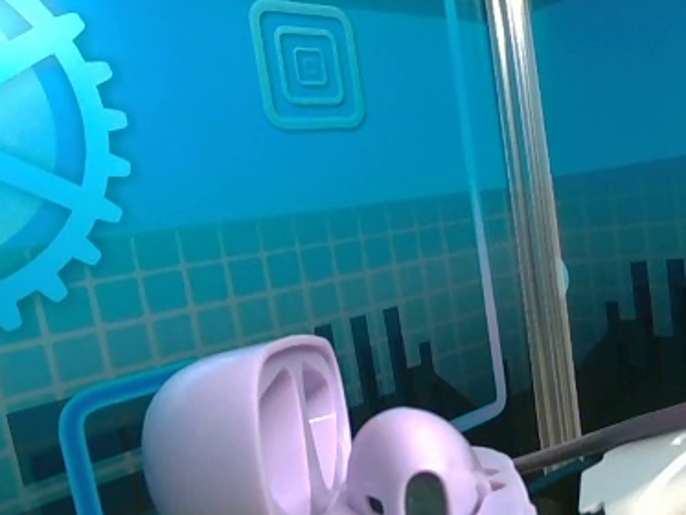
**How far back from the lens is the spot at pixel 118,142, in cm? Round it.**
58 centimeters.

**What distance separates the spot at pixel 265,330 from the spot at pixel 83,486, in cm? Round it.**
19 centimeters.

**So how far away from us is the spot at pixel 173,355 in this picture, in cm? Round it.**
59 centimeters.

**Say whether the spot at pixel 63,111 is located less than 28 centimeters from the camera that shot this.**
No.

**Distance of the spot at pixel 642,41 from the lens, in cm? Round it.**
73 centimeters.

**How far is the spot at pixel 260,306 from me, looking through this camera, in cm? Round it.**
64 centimeters.

